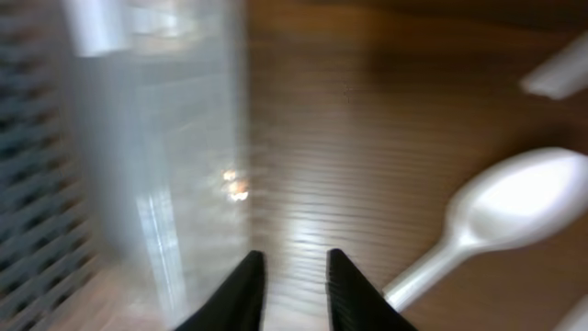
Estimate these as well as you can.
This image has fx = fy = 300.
How much do the fingers need to go left or right to get in line with the white spoon at 524,199?
a. 12.1cm right b. 12.1cm left
a.

How much do the fingers need to go left or right to get in line with the white handle at 411,284?
a. 7.3cm left b. 7.3cm right
b.

Vertically, in the tool's frame, how far is it from the tool tip's line to the white handle at 411,284?
a. 7.2cm up b. 7.2cm down
b.

How far away from the viewer does the white handle at 411,284 sit?
a. 39.3cm b. 18.2cm
b.

What's the remaining forward stroke to the white spoon at 524,199?
a. 6.2cm b. 4.2cm
a.

